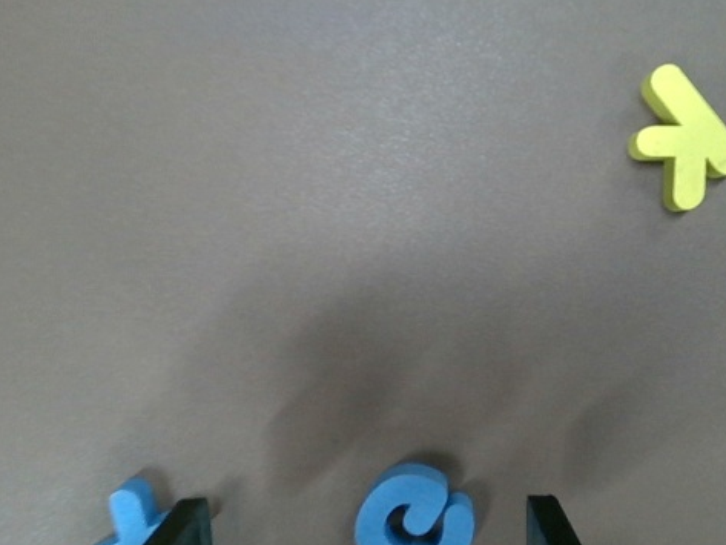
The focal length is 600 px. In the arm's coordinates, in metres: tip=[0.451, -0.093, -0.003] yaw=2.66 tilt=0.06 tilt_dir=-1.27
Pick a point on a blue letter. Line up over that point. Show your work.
Blue letter: at (413, 521)
Going straight down, the gripper lands at: (369, 510)
Gap right in the image ≈ 0.012 m
Gap up in the image ≈ -0.002 m
Image right, in the arm's axes = (cos(yaw), sin(yaw)) = (cos(2.66), sin(2.66)) = (-0.886, 0.463)
Image up, in the arm's axes = (-sin(yaw), cos(yaw)) = (-0.463, -0.886)
Move = gap right * image right + gap up * image up = 0.012 * (-0.886, 0.463) + (-0.002) * (-0.463, -0.886) = (-0.010, 0.007) m
Goal = tip + move = (0.451, -0.093) + (-0.010, 0.007) = (0.441, -0.086) m
Length of the move = sqrt((-0.010)^2 + 0.007^2) = 0.012 m
Lined up already (within 0.02 m)? 0.012 < 0.02, so yes
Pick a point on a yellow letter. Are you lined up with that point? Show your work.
Yellow letter: at (686, 154)
Going straight down, the gripper lands at: (369, 510)
Gap right in the image ≈ 0.083 m
Gap up in the image ≈ 0.095 m
Image right, in the arm's axes = (cos(yaw), sin(yaw)) = (cos(2.66), sin(2.66)) = (-0.886, 0.463)
Image up, in the arm's axes = (-sin(yaw), cos(yaw)) = (-0.463, -0.886)
Move = gap right * image right + gap up * image up = 0.083 * (-0.886, 0.463) + 0.095 * (-0.463, -0.886) = (-0.118, -0.046) m
Goal = tip + move = (0.451, -0.093) + (-0.118, -0.046) = (0.333, -0.139) m
Length of the move = sqrt((-0.118)^2 + (-0.046)^2) = 0.127 m
Lined up (within 0.02 m)? 0.127 >= 0.02, so no
